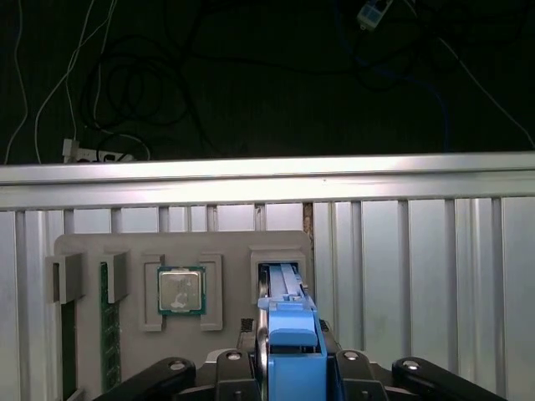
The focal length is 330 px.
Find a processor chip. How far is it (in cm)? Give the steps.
Location: (180, 284)
Edges: (181, 267), (181, 313)
Size in the image = 313 - 267 = 46 px
True size: about 3.6 cm
Depth = focal length * true size / size in the image = 330 * 3.6 / 46 = 25.8 cm
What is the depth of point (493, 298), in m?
0.28
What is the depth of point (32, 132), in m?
1.12
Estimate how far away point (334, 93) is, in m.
1.12
